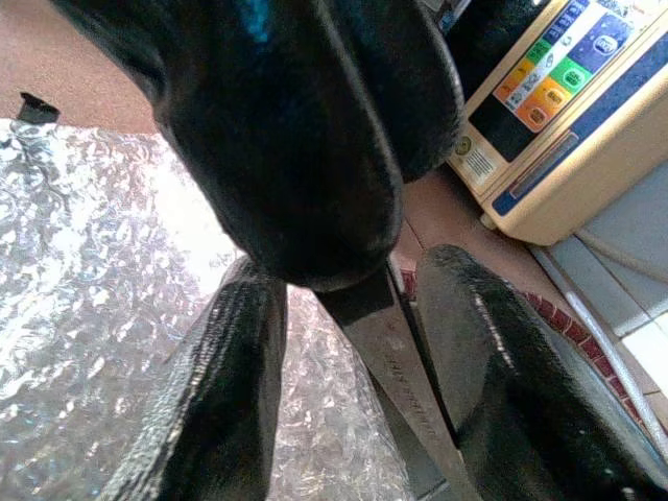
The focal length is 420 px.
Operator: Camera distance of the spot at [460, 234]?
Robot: 37.8 cm
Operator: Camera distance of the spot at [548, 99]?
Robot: 35.9 cm
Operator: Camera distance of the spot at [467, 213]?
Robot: 42.2 cm
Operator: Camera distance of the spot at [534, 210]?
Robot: 36.7 cm
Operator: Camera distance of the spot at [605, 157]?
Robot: 33.9 cm
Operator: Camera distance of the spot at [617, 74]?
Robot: 32.1 cm
